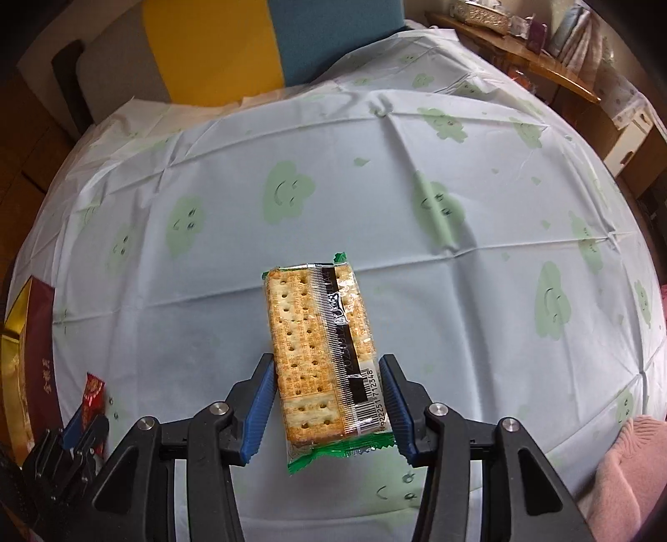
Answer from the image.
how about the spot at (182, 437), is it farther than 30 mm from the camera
yes
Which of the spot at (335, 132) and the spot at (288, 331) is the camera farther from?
the spot at (335, 132)
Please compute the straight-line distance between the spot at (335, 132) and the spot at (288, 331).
around 205 mm
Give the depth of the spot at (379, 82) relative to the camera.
around 404 mm
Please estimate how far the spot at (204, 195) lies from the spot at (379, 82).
around 465 mm
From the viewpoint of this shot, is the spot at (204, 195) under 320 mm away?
yes
